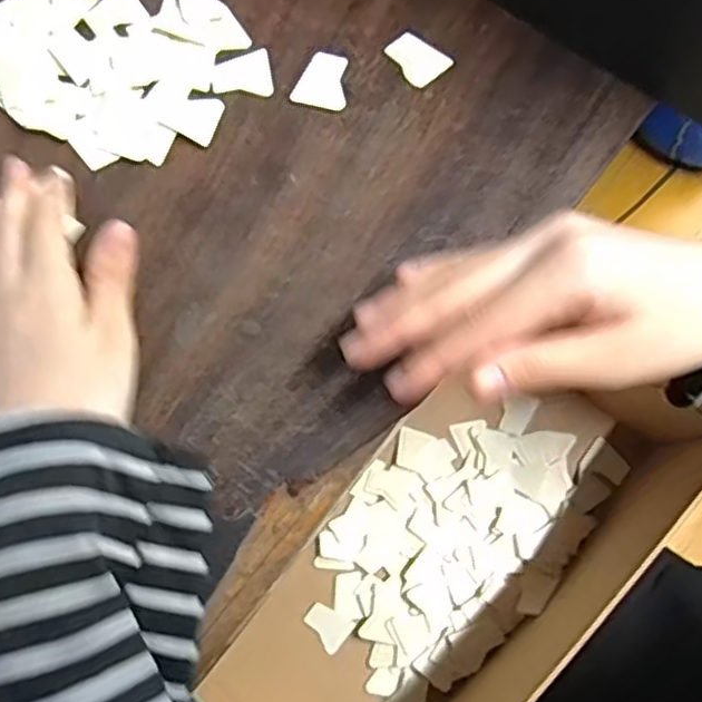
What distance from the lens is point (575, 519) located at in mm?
490

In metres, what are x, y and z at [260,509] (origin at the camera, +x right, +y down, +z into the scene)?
(-0.040, 0.070, 0.318)

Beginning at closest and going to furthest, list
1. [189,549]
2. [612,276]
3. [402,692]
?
[612,276], [189,549], [402,692]

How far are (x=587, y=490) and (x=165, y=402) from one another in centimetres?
30.7

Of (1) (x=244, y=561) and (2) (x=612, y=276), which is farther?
(1) (x=244, y=561)

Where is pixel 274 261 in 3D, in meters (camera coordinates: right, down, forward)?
(-0.036, -0.042, 0.349)

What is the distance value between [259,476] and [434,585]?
0.208m

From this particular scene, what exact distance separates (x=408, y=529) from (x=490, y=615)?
7.5 centimetres

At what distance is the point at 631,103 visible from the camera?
0.377m

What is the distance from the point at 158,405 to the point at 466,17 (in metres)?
0.252

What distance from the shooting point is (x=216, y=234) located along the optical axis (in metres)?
0.354

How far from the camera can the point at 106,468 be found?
27.3cm

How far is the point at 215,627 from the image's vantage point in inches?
12.05

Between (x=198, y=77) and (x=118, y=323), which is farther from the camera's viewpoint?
(x=198, y=77)

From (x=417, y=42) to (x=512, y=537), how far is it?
303mm

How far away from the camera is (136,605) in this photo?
0.292 meters

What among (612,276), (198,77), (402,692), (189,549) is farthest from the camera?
(402,692)

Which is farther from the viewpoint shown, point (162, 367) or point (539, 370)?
point (162, 367)

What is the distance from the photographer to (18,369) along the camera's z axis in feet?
0.921

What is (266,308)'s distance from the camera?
0.342 meters

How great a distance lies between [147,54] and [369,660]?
1.255ft

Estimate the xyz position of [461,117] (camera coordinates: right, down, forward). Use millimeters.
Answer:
(54, -114, 374)

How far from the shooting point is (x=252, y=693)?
46.3 cm
